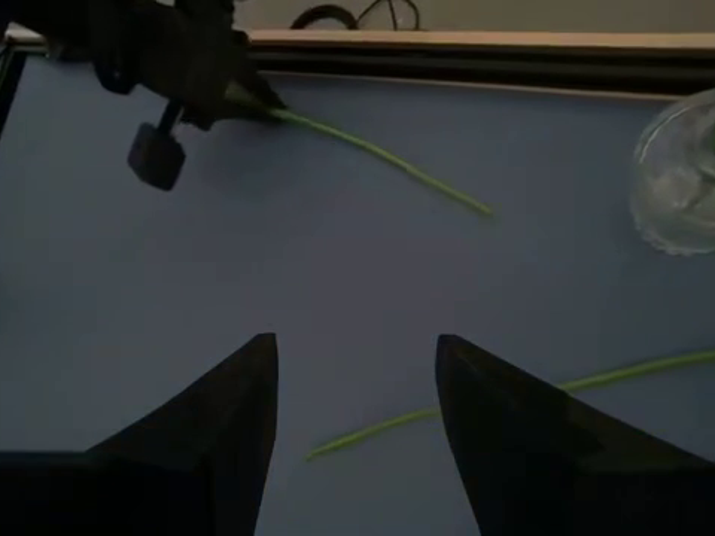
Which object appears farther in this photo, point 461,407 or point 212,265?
point 212,265

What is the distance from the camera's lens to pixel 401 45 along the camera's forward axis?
0.38m

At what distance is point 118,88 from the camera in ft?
1.06

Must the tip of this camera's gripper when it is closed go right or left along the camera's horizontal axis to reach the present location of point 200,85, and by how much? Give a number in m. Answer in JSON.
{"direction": "left", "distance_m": 0.107}

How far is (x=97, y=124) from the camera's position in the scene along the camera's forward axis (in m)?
0.52

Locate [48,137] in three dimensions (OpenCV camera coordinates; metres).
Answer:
(-0.370, -0.156, 0.548)

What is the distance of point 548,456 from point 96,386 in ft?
1.56

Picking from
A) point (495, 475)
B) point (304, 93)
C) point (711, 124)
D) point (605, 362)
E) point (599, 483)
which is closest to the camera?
point (599, 483)

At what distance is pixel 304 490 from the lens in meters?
0.35

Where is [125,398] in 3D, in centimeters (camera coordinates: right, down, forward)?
(-21.3, 12.0, 42.7)

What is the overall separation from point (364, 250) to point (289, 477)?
6.98 inches

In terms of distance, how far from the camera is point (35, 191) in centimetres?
53.9

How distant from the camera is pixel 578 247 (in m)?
0.32

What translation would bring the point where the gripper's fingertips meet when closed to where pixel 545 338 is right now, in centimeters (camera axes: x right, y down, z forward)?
(11.5, 2.5, 20.2)

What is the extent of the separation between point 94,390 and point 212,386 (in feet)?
1.46

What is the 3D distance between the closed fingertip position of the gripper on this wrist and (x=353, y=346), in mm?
250

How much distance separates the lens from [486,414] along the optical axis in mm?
84

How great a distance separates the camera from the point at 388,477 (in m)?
0.33

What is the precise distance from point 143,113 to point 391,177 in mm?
293

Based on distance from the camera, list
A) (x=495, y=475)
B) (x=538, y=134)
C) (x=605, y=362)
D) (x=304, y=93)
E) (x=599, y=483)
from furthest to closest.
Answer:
(x=304, y=93)
(x=538, y=134)
(x=605, y=362)
(x=495, y=475)
(x=599, y=483)

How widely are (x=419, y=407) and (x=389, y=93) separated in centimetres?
23.9

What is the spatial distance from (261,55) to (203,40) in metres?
0.14

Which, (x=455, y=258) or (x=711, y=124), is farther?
(x=455, y=258)

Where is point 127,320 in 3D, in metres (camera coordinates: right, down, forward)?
(-0.220, 0.050, 0.445)

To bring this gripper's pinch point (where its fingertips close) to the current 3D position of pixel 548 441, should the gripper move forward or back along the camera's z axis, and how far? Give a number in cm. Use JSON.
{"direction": "back", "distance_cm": 4.3}

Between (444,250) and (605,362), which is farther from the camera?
(444,250)

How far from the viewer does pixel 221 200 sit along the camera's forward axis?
1.409 ft
